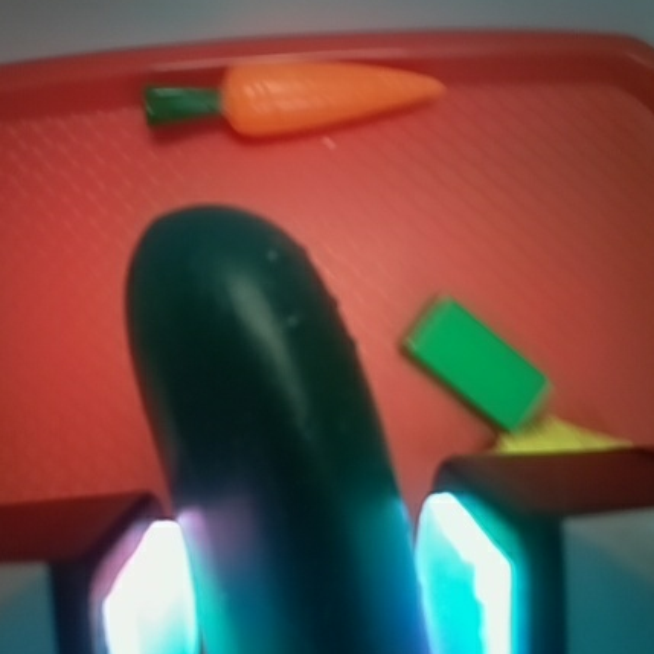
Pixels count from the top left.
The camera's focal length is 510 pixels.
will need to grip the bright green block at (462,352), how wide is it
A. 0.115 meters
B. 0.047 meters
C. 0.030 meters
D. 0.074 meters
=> C. 0.030 meters
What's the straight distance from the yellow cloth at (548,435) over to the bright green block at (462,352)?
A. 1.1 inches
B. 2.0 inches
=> B. 2.0 inches
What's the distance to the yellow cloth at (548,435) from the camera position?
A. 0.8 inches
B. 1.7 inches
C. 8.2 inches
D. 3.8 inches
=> C. 8.2 inches
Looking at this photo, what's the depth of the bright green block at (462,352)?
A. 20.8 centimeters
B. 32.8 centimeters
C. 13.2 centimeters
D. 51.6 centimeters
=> A. 20.8 centimeters
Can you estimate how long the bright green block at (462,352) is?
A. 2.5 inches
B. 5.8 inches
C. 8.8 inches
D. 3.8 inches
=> A. 2.5 inches
